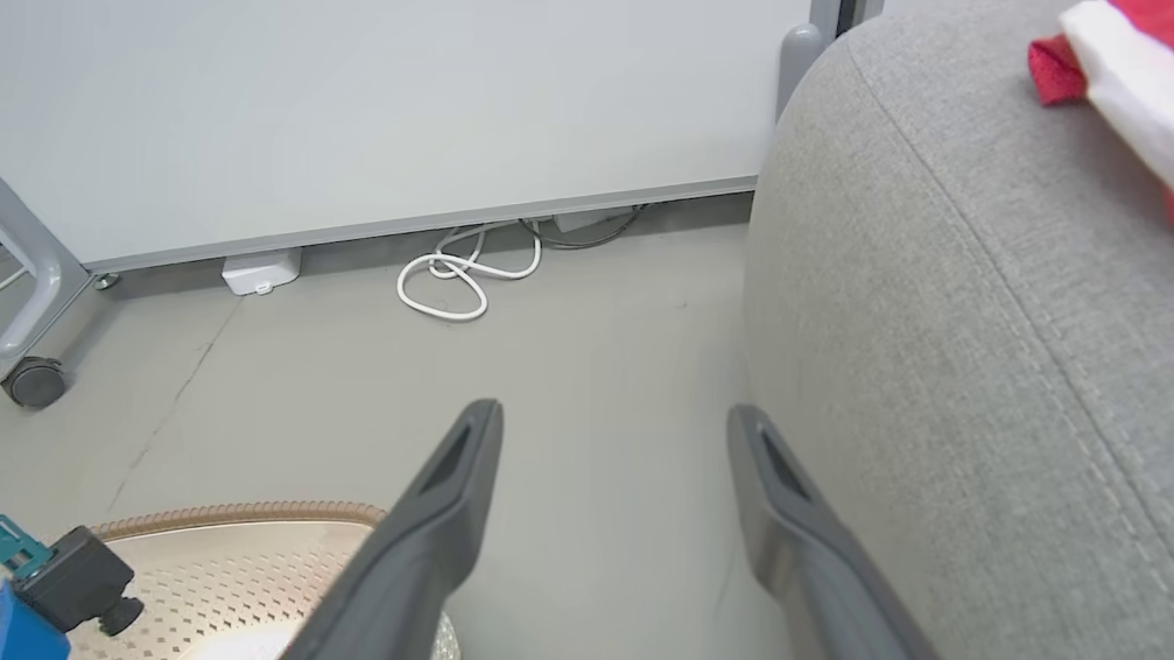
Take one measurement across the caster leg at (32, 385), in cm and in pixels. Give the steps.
True span ≈ 6.6 cm
Edges: (16, 402), (57, 361)
Span in pixels = √((57 - 16)² + (402 - 361)²) = 58 px
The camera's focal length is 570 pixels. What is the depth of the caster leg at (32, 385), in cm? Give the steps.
Distance = focal length · true span / span in pixels = 570 · 6.6 / 58 = 64.9 cm
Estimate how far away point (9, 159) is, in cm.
62.0
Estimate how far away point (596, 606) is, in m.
0.455
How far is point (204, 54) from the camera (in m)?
0.554
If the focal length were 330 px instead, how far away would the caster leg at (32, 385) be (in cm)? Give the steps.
Distance = focal length · true span / span in pixels = 330 · 6.6 / 58 = 37.6 cm
